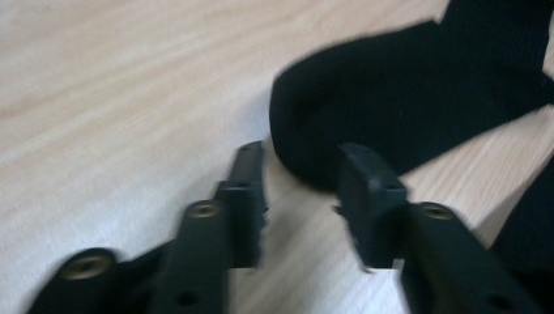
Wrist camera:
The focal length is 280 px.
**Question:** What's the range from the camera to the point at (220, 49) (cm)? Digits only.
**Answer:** 16.8

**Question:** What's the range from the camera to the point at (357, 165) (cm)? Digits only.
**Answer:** 8.5

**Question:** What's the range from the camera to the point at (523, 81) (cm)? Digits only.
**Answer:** 18.2

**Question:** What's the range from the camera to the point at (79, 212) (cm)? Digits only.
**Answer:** 11.8

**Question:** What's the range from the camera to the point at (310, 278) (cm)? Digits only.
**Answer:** 11.9

